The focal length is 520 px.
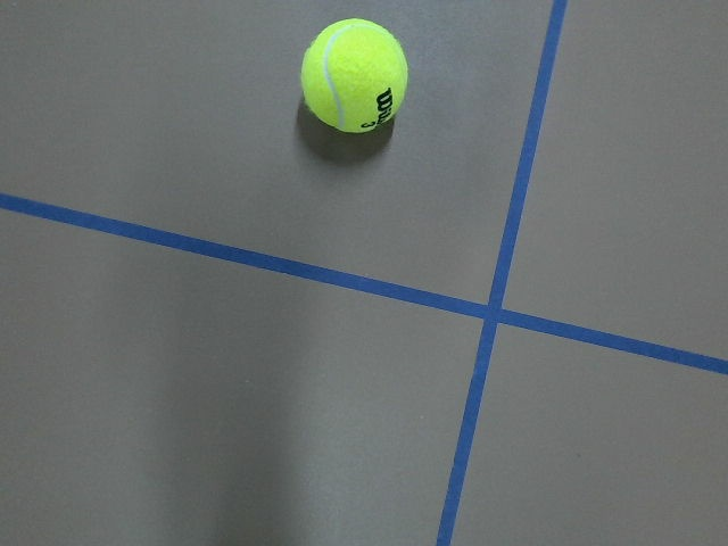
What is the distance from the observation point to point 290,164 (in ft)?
1.210

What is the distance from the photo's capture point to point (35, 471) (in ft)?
1.150

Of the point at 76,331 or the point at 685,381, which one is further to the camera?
the point at 685,381

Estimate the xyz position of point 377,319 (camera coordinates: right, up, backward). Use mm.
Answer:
(9, -34, -368)

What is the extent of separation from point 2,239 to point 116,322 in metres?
0.095

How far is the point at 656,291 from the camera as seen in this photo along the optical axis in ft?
1.250

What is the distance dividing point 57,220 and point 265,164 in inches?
5.75

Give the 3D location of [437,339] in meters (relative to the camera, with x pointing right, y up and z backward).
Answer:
(0.052, -0.048, -0.370)

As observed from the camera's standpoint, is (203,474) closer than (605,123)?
Yes

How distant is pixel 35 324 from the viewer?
1.161ft

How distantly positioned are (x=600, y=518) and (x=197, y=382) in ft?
0.982

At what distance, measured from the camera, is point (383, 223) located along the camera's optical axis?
1.218ft

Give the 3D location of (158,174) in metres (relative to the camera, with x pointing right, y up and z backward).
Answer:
(-0.142, 0.067, -0.363)

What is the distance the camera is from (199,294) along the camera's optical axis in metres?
0.361

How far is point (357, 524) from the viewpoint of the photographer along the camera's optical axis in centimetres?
36.3

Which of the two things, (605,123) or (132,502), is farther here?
(605,123)

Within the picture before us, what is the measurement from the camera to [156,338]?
0.359 m

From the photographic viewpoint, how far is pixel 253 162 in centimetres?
36.7

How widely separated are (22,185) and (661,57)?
1.528 feet

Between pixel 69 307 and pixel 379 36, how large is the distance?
0.270m

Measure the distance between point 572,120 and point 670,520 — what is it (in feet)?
0.976
